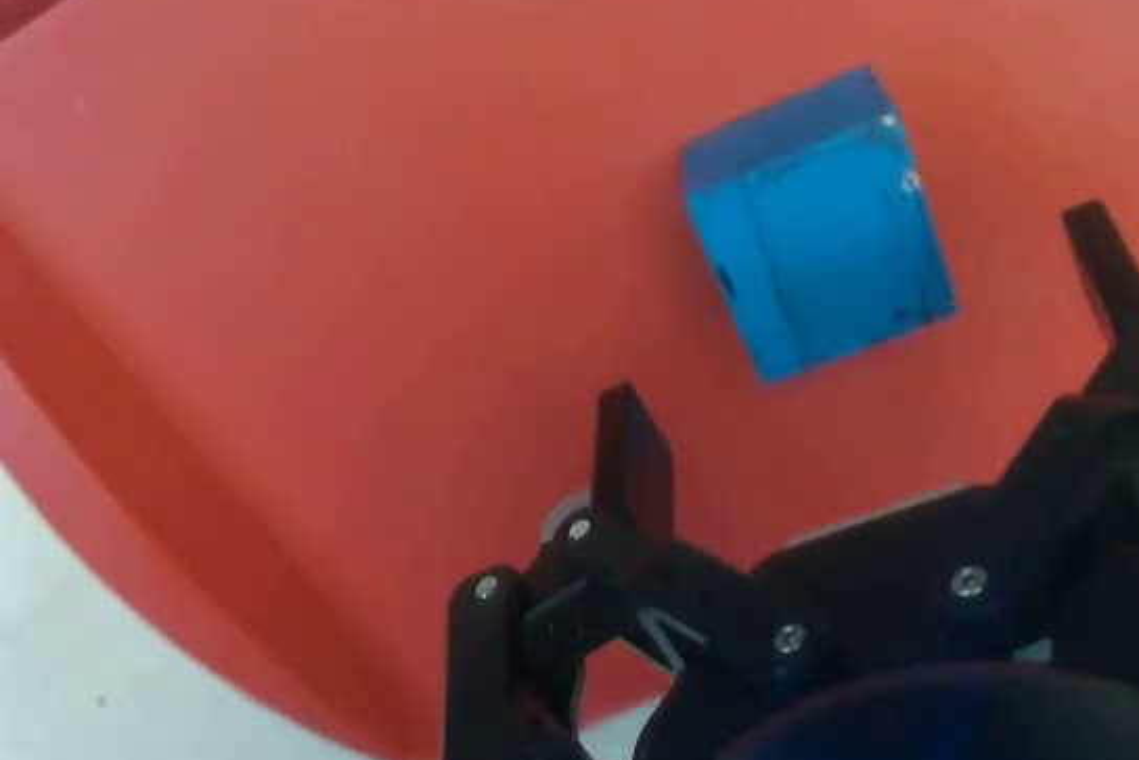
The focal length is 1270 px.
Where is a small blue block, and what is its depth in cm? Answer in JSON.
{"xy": [807, 202], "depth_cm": 27.7}
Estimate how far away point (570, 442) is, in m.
0.364
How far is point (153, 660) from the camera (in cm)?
41.3
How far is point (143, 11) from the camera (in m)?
0.304
